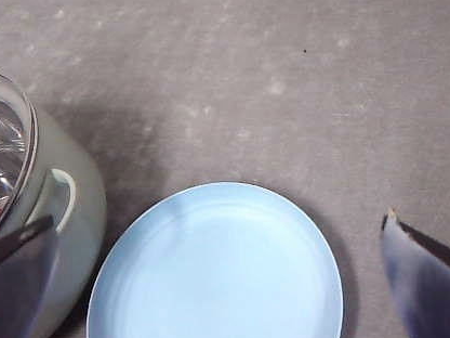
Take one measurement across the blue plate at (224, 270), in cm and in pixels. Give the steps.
True size ≈ 19.9 cm
Opposite edges: (93, 289), (341, 289)
Size in pixels = 341 - 93 = 248 px
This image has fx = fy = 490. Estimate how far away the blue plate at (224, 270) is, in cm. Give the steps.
Distance = focal length · true size / size in pixels = 490 · 19.9 / 248 = 39.3 cm
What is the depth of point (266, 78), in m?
0.52
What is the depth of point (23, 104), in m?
0.39
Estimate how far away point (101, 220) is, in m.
0.42
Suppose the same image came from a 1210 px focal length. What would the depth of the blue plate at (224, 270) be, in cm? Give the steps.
Distance = focal length · true size / size in pixels = 1210 · 19.9 / 248 = 97.1 cm
